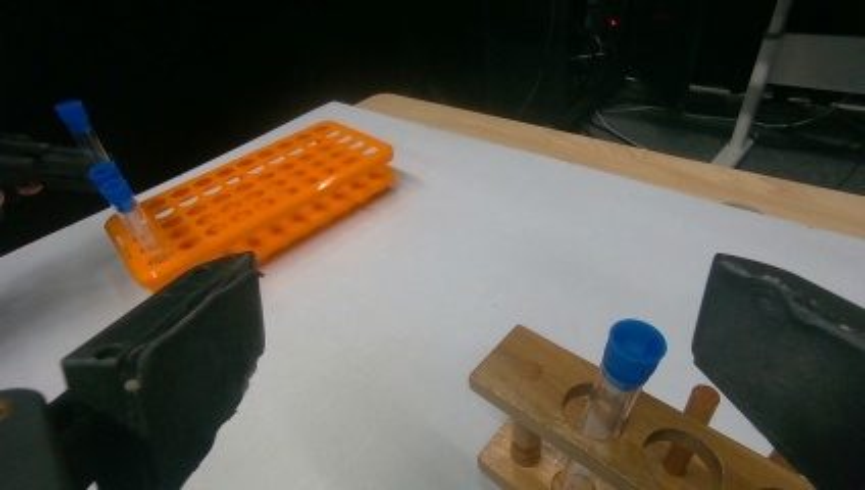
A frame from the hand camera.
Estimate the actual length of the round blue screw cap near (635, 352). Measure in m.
0.021 m
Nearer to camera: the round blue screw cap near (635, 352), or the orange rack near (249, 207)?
the round blue screw cap
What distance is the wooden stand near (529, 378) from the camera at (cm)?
17.2 cm
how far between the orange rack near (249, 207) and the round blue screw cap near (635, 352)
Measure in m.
0.332 m
